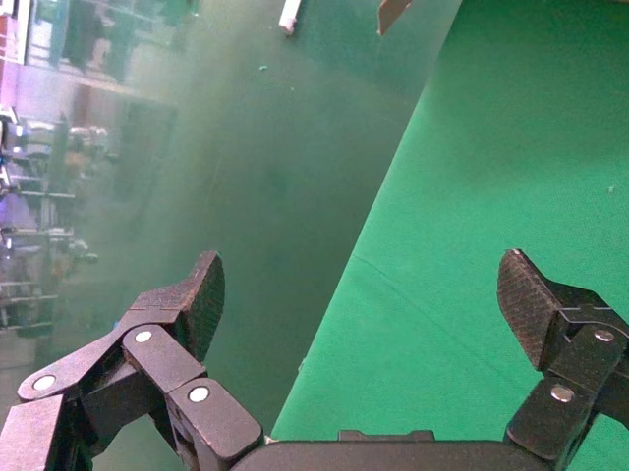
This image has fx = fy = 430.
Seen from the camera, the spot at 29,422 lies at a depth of 3.3 in.
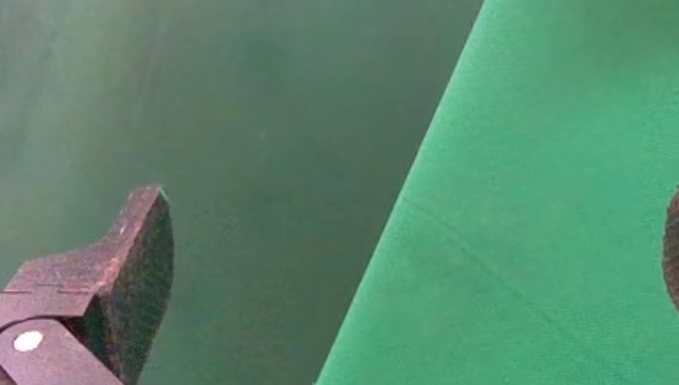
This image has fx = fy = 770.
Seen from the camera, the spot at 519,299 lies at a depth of 11.3 in.
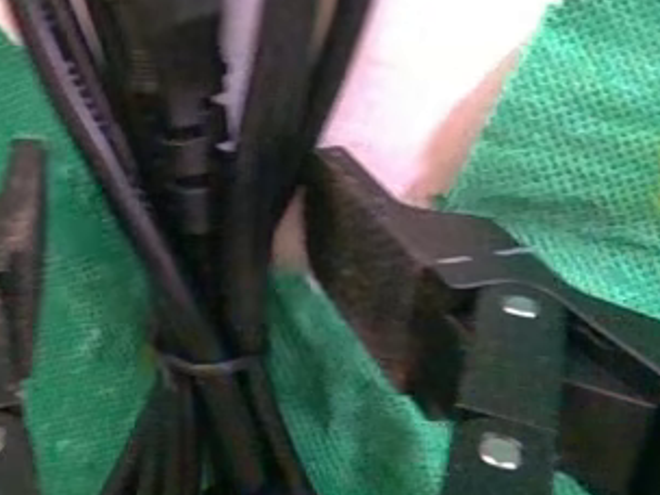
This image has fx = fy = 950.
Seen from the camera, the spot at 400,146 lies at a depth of 6.2 in.
